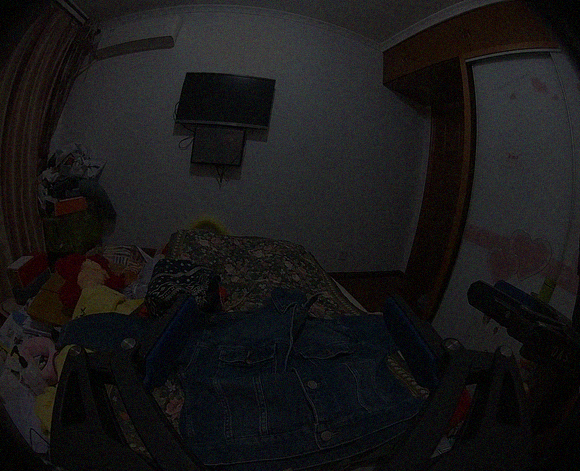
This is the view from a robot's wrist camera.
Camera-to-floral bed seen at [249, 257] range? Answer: About 39.2 in.
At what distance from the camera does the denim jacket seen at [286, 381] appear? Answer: About 11.2 in.
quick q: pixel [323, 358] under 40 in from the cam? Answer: Yes.
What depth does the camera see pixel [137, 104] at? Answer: About 50.1 in.
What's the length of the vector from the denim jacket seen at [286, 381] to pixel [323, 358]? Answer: About 6.3 in.
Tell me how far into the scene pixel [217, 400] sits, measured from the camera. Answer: About 10.4 in.
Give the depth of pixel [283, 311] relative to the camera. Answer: About 21.1 in.
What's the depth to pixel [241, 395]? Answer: About 10.5 in.
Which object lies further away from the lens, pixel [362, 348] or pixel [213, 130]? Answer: Pixel [213, 130].
